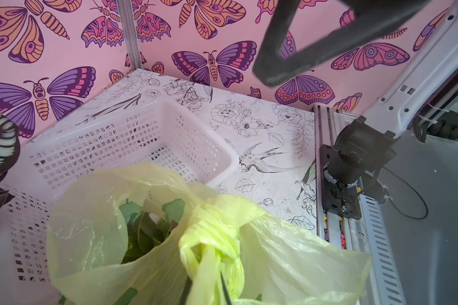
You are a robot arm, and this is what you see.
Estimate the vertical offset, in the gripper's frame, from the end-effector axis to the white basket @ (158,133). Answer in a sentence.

It's 0.076 metres down in the gripper's frame.

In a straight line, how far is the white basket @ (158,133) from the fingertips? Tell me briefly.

Looks like 0.430 metres.

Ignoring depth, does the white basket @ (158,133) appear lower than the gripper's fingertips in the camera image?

No.

